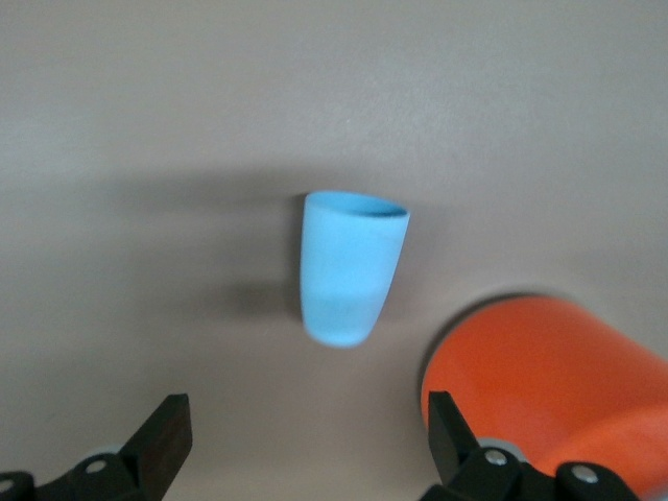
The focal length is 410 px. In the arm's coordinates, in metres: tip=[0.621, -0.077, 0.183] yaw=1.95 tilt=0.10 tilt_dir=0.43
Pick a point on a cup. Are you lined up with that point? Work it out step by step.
Cup: at (353, 232)
Spot straight below the gripper: (318, 292)
Error right in the image: about 0.025 m
Error up in the image: about 0.047 m
Image right, in the arm's axes = (cos(yaw), sin(yaw)) = (cos(1.95), sin(1.95)) = (-0.370, 0.929)
Image up, in the arm's axes = (-sin(yaw), cos(yaw)) = (-0.929, -0.370)
Move = error right * image right + error up * image up = 0.025 * (-0.370, 0.929) + 0.047 * (-0.929, -0.370) = (-0.053, 0.006) m
New position = tip + move = (0.621, -0.077) + (-0.053, 0.006) = (0.568, -0.071) m
Length of the move = sqrt((-0.053)^2 + 0.006^2) = 0.053 m
Lined up (within 0.02 m)? 0.053 >= 0.02, so no
